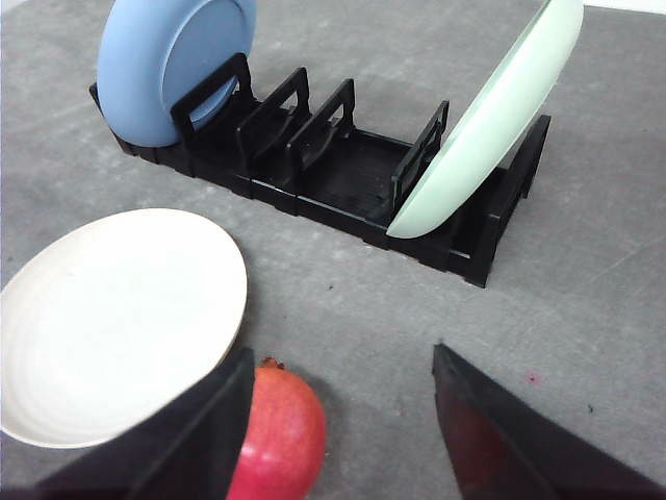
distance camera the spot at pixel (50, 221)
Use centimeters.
45.6cm
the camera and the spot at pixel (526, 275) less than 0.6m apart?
yep
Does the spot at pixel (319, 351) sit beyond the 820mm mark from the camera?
nope
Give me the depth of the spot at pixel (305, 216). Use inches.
16.7in
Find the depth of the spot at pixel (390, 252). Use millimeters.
392mm
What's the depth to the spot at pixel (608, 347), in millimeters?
323mm
